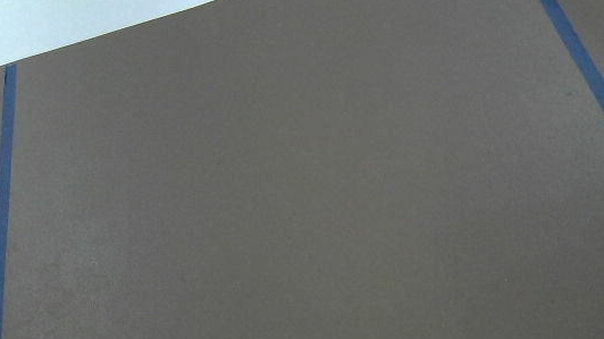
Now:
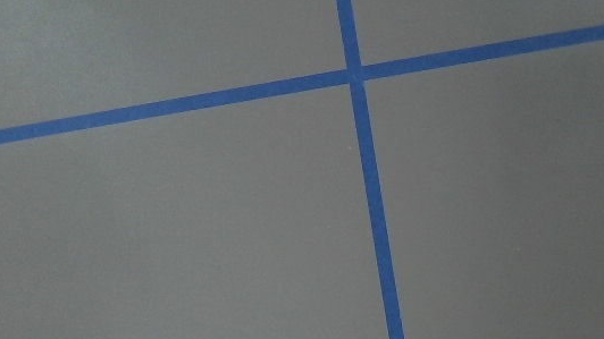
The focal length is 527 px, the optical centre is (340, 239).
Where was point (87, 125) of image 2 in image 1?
out of view
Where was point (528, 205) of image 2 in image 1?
out of view
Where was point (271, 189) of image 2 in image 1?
out of view
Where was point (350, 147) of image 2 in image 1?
out of view
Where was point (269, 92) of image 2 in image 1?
out of view
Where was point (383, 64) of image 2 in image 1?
out of view
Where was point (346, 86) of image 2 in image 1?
out of view
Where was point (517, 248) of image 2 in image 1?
out of view
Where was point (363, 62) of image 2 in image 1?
out of view
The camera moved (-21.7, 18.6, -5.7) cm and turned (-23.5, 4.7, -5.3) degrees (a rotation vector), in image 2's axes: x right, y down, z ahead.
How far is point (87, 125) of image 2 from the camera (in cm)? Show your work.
Same point in image 1: out of view, so can't triangulate
Depth by eye ≈ 36.9 cm
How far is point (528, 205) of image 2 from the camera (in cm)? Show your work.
Same point in image 1: out of view, so can't triangulate
Depth by eye ≈ 35.3 cm
